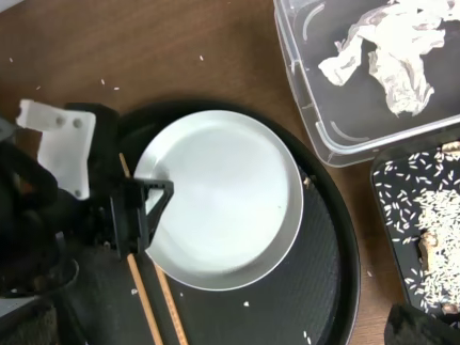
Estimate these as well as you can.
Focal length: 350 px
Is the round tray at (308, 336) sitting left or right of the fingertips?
right
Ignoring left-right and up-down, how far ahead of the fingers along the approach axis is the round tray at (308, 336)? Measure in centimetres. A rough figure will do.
18
